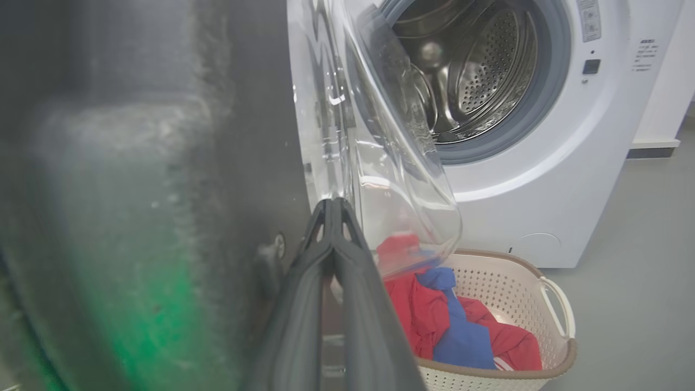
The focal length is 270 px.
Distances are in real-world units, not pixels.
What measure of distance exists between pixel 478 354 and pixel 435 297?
0.372 feet

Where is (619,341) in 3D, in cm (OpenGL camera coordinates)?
(54.6, -30.4, -48.8)

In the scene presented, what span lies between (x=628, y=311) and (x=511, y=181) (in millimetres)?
393

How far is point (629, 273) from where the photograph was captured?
606 mm

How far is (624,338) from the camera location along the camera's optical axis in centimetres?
49.1

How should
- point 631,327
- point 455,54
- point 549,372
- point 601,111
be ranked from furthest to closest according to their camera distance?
point 455,54 > point 631,327 > point 601,111 > point 549,372

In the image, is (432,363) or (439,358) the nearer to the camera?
(432,363)

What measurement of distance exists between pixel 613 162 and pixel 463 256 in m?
0.32

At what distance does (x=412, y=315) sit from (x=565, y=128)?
17.32 inches

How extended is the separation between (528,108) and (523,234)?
0.918 ft

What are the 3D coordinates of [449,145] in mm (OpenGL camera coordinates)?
(214, 87, -540)

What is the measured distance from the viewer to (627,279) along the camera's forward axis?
0.59 metres

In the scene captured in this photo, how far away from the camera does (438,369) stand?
1.234ft

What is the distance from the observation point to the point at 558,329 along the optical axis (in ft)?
1.33

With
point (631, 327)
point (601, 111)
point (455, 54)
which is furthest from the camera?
point (455, 54)

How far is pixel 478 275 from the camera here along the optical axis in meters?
0.56

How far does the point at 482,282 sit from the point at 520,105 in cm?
36.6

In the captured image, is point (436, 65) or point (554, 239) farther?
point (436, 65)

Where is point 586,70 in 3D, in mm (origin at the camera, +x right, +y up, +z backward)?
(394, 193, -413)

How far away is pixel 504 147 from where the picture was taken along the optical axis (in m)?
0.50

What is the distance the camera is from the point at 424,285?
1.752 feet

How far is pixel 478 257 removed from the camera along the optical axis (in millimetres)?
547

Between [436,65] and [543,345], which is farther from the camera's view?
[436,65]
